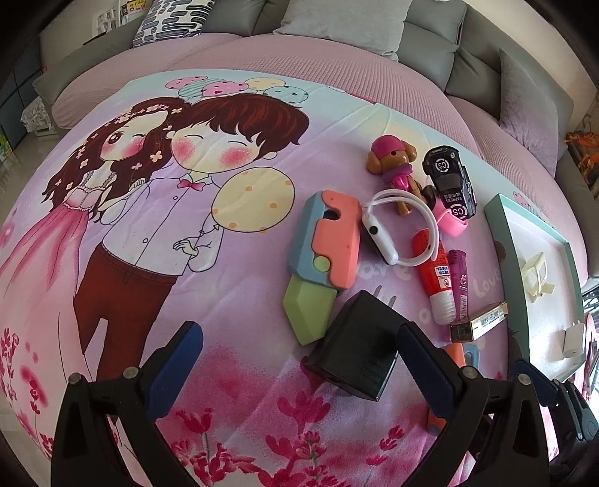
Where along the depth axis is pixel <222, 104>, counting from the camera?
=> 21.2 centimeters
Compared to the cartoon-print blanket @ <150, 262>, how much farther from the lens is pixel <300, 100>?
=> 10.2 centimeters
From this vantage point, how far off is the black square plug-in charger @ <356, 348>?
=> 10.6 centimeters
